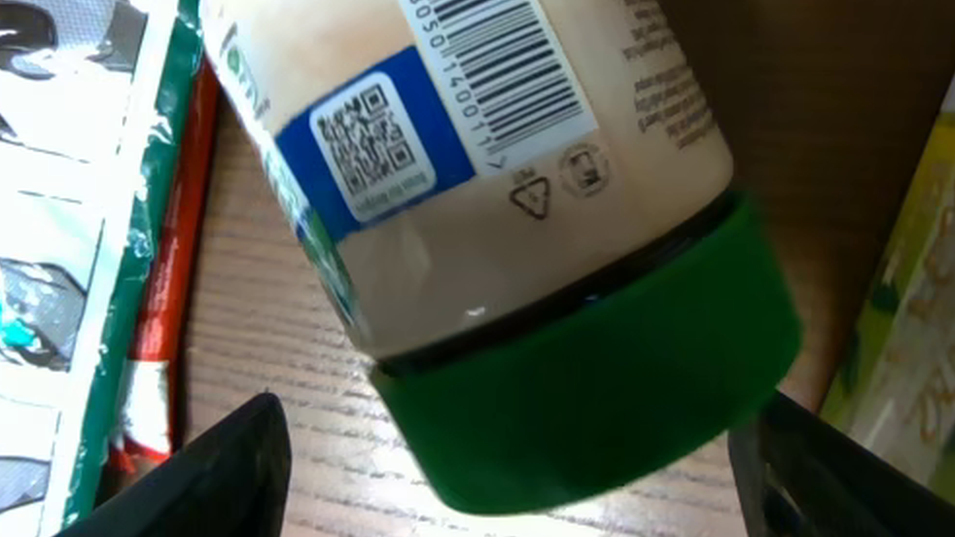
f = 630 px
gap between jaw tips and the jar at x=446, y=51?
roughly 0.058 meters

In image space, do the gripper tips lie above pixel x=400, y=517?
yes

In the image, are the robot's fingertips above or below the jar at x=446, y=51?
below

